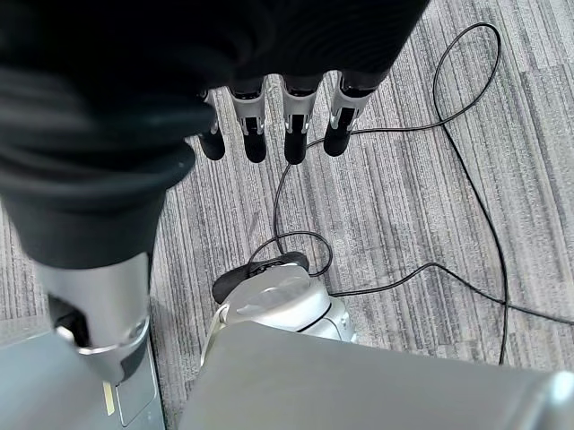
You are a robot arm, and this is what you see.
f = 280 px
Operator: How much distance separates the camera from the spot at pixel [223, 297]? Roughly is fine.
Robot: It's 49 centimeters away.
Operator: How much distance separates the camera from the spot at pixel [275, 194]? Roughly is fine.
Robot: It's 52 centimeters away.
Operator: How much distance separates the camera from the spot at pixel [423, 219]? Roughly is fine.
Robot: It's 49 centimeters away.
